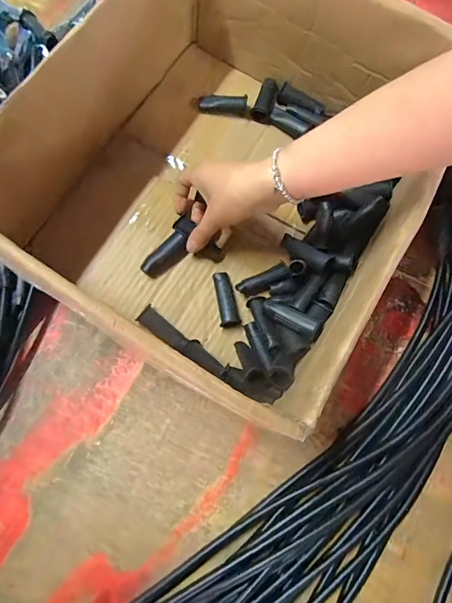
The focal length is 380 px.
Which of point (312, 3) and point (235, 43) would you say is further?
point (235, 43)

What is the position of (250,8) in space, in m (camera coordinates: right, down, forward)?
(0.028, -0.341, 0.440)

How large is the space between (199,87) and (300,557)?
0.567 meters

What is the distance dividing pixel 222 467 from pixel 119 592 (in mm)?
151

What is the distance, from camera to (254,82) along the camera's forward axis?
50.9 centimetres

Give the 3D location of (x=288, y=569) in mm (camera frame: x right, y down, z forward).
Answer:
(59, 253, 358)

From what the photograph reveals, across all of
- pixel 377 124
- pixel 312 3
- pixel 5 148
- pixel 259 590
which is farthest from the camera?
pixel 312 3

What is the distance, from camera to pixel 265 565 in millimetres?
359

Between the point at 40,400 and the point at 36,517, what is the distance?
0.117 metres

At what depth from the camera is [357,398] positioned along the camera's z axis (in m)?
0.431

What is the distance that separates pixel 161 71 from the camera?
19.02 inches

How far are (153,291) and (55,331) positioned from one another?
5.29 inches

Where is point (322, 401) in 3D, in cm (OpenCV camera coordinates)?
(6.7, 7.0, 26.4)

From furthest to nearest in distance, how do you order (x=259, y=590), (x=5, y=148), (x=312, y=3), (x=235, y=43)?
(x=235, y=43)
(x=312, y=3)
(x=259, y=590)
(x=5, y=148)

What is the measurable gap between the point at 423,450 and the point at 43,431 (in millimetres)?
407

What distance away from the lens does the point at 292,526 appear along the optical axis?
366 mm

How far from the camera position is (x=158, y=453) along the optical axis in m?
0.411

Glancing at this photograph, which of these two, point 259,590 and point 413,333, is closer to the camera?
point 259,590

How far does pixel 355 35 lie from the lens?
0.404 meters

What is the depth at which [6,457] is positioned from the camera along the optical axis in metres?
0.405

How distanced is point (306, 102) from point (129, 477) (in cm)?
49.7

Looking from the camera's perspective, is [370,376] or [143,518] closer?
[143,518]

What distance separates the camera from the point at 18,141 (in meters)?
0.319
